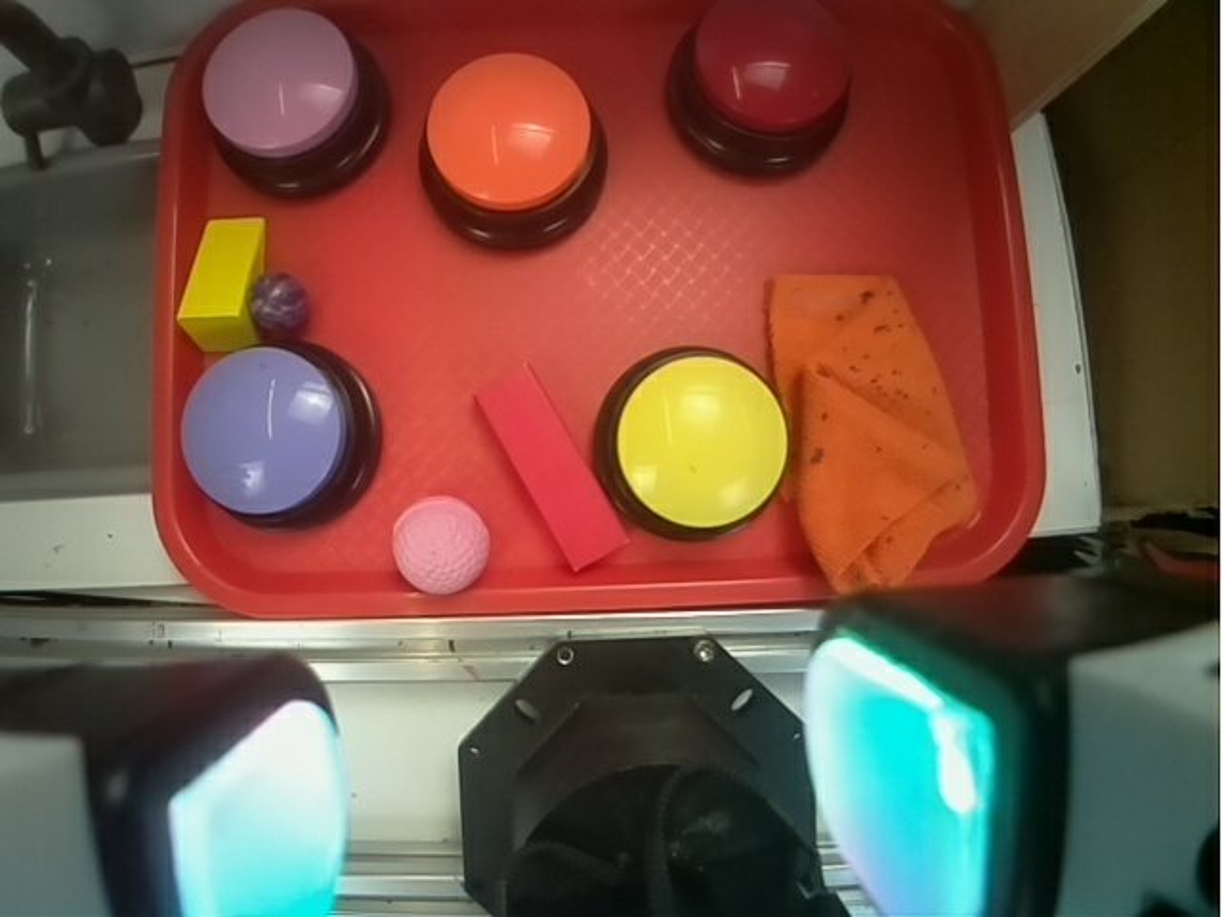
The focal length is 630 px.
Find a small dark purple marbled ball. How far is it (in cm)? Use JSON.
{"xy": [279, 298], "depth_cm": 27.7}
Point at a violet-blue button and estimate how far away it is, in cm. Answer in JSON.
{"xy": [266, 428], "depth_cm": 26.1}
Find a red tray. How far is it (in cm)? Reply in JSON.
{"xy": [631, 287], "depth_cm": 30.1}
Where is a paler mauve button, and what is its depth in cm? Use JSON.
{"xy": [283, 81], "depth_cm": 26.7}
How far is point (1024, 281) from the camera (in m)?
0.298
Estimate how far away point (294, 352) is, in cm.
27.8
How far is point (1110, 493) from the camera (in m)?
0.314
